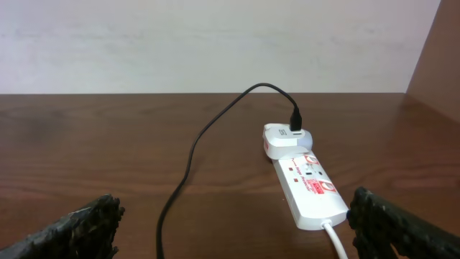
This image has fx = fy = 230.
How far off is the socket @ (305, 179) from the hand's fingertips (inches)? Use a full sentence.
The socket @ (305, 179) sits 9.4 inches from the gripper's fingertips.
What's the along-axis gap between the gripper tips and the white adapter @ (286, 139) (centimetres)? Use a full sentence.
In the pointing direction, the distance still to close between the jaws and the white adapter @ (286, 139) is 22.8 centimetres.
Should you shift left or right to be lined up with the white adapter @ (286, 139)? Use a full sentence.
To line up with the white adapter @ (286, 139), the gripper must shift right.
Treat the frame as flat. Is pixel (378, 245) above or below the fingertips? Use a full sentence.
Pixel (378, 245) appears below the fingertips in the frame.
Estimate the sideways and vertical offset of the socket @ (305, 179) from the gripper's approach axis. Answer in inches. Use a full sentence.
Aligning the claw with the socket @ (305, 179) in the end effector's frame takes 4.0 inches to the right and 4.6 inches down.
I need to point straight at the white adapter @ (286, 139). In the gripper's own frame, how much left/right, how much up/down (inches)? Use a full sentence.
To line the gripper up with the white adapter @ (286, 139) in its own frame, it should move 3.3 inches to the right and 3.3 inches down.
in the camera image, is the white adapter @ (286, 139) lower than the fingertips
No.
